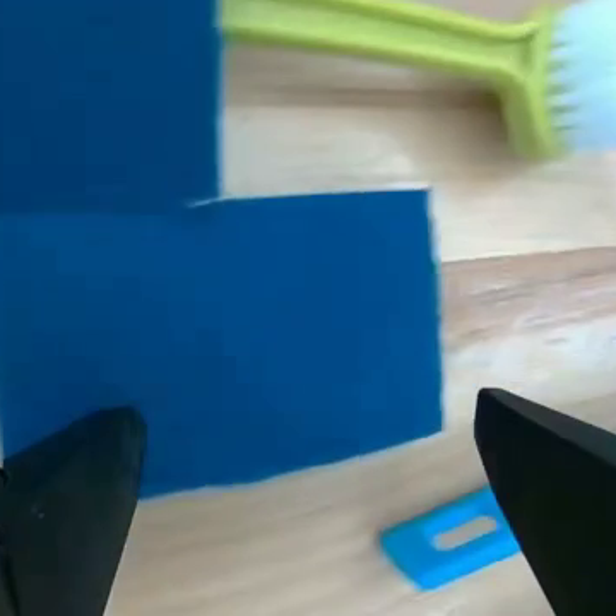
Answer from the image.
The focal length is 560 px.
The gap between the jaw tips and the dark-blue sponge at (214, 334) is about 1 in.
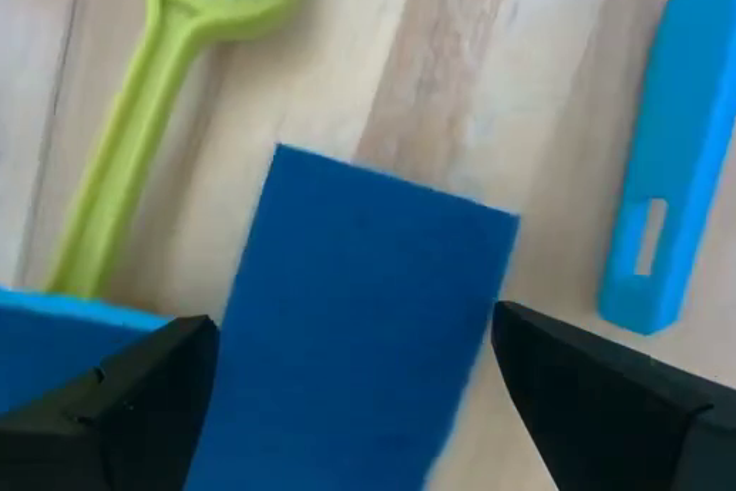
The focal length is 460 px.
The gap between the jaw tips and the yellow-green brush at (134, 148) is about 3 in.
